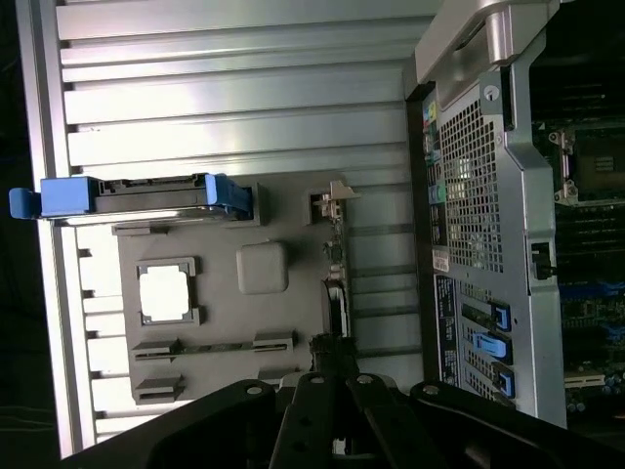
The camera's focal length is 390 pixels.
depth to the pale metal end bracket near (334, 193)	24.6 centimeters.
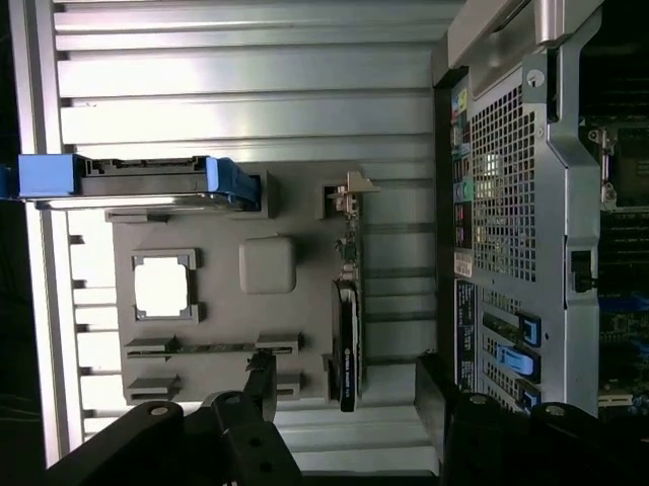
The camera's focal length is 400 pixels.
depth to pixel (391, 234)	35.5 centimeters.
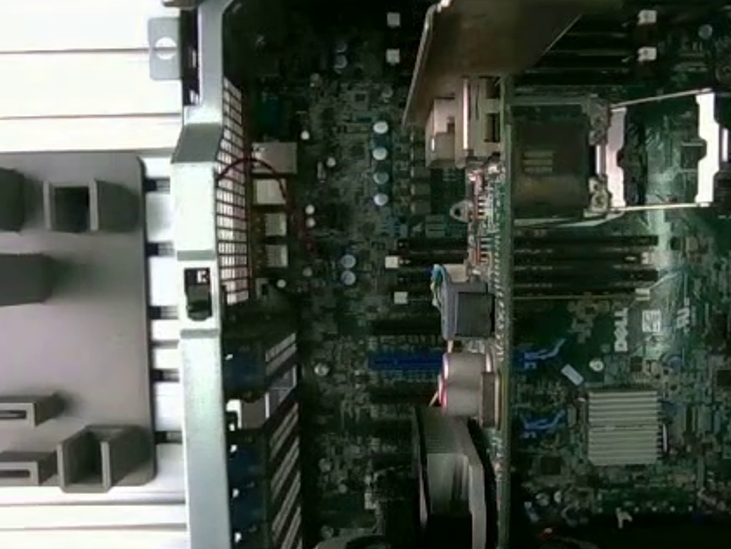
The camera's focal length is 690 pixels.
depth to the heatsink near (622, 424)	39.5 centimeters.
